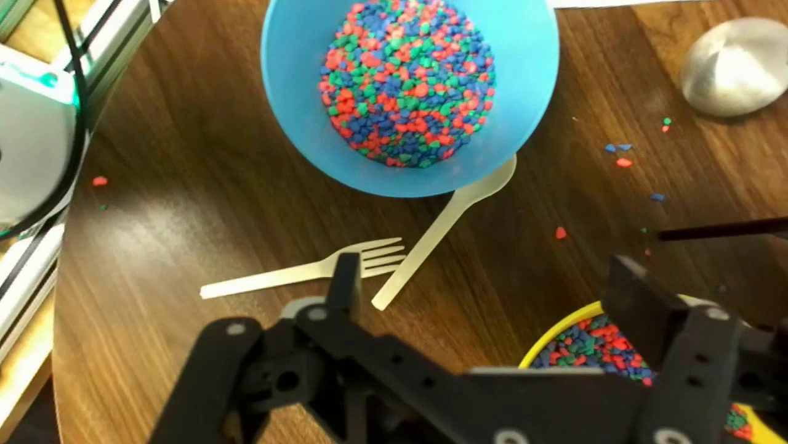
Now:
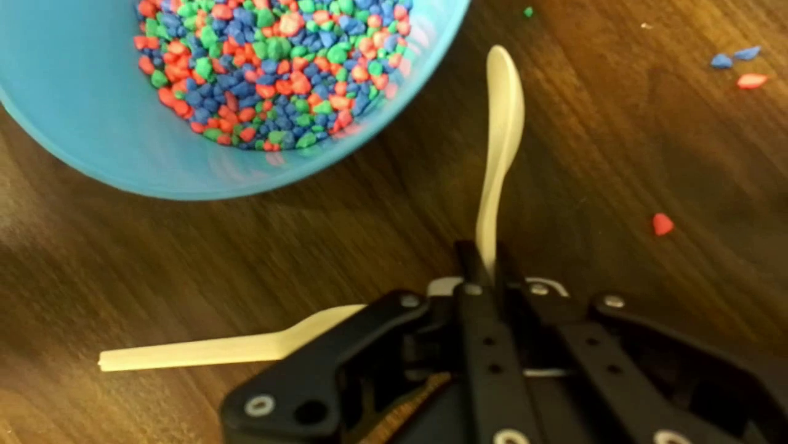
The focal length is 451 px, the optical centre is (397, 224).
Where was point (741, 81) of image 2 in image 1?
[618, 161]
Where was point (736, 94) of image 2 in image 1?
[615, 168]
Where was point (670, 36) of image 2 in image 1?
[586, 127]
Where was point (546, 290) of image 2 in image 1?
on the gripper
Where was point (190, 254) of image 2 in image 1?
[279, 197]
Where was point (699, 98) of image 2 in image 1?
[594, 166]
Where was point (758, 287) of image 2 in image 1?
[604, 277]
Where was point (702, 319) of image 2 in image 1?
[571, 289]
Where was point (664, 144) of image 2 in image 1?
[571, 188]
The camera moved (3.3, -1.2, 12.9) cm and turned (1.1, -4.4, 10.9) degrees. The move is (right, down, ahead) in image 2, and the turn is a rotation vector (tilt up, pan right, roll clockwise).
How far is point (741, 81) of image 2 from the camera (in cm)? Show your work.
Match in image 1: (618, 161)
Lens distortion: small
With the camera's turn undone = (618, 161) rotated by (-1.1, 4.4, -10.9) degrees = (646, 122)
Parallax in x = 646 - 741 = -95 px
Pixels from centre = 646 - 397 = 249 px
Depth = (focal length * move right - pixels from centre * move ahead) / parallax = (451 * 3.3 - 249 * 12.9) / (-95) = (1488.3 - 3212.1) / (-95) = -1723.8 / (-95) = 18.1 cm
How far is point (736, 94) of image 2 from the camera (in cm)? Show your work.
Match in image 1: (615, 168)
Lens distortion: small
With the camera's turn undone = (615, 168) rotated by (-1.1, 4.4, -10.9) degrees = (644, 130)
Parallax in x = 644 - 736 = -92 px
Pixels from centre = 644 - 397 = 247 px
Depth = (focal length * move right - pixels from centre * move ahead) / parallax = (451 * 3.3 - 247 * 12.9) / (-92) = (1488.3 - 3186.3) / (-92) = -1698 / (-92) = 18.5 cm
